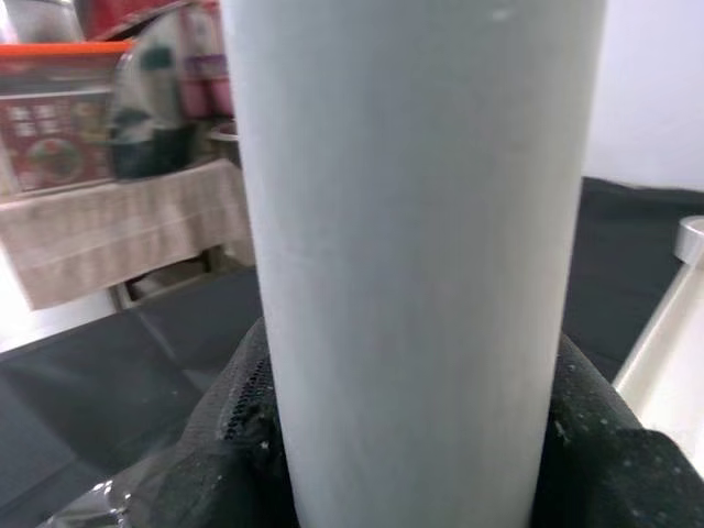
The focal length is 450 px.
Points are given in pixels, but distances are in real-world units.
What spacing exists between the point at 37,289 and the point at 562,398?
1.083 meters

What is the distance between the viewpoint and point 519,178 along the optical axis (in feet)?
0.156

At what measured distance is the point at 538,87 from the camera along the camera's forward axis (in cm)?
4.4

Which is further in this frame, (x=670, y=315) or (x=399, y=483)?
(x=670, y=315)

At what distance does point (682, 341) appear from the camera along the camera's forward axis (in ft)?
1.044

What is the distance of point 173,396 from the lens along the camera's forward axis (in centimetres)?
35.2

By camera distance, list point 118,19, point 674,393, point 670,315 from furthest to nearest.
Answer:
point 118,19 > point 670,315 > point 674,393

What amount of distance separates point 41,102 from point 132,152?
170 millimetres

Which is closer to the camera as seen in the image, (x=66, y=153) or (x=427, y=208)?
(x=427, y=208)

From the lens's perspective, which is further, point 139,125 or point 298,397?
point 139,125

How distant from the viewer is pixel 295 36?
4.4 centimetres

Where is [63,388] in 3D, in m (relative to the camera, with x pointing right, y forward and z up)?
(-0.239, 0.367, -0.107)

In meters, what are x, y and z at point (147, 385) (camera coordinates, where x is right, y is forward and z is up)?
(-0.168, 0.365, -0.103)

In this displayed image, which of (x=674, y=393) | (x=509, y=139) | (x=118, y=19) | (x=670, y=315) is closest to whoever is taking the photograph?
(x=509, y=139)

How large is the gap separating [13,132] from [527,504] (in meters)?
1.018

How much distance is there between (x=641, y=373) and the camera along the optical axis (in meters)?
0.296

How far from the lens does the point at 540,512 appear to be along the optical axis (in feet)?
0.210

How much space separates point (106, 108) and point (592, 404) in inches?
39.89

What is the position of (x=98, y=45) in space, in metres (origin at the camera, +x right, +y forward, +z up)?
(-0.479, 0.838, 0.407)

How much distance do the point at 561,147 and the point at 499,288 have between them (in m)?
0.017

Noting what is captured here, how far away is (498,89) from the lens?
4.4 centimetres

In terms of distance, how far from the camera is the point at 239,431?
61 mm
